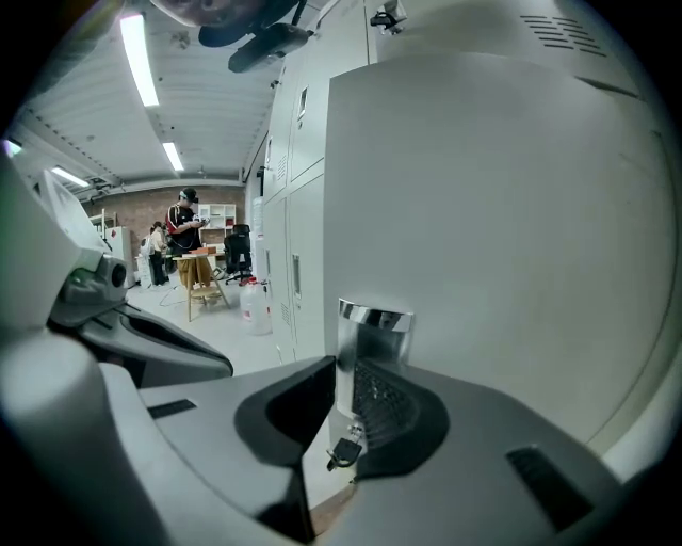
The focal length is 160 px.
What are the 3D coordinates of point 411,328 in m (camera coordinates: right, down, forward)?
(0.039, 0.031, 0.084)

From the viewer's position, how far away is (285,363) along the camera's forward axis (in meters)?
0.638

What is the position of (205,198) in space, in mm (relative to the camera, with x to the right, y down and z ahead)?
(-3716, -2047, 3360)

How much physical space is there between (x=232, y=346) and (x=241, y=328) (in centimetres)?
29.2

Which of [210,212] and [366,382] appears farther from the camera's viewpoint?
[210,212]

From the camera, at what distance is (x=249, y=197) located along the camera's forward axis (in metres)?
3.504

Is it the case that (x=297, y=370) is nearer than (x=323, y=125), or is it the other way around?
(x=297, y=370)

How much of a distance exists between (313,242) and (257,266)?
1.691 meters

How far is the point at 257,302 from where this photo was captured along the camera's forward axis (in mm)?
1311

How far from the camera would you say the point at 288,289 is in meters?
0.438

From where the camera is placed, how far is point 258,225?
66.06 inches

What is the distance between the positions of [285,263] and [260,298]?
3.571ft

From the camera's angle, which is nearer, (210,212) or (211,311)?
(211,311)

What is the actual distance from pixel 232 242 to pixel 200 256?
56.80 inches

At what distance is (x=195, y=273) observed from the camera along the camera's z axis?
1761 mm

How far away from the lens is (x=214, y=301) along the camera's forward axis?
2.196 m

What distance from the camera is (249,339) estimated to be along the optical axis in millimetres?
1313

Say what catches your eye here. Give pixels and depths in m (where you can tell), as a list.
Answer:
- chrome door handle (373, 331): 0.094 m
- small key (344, 453)
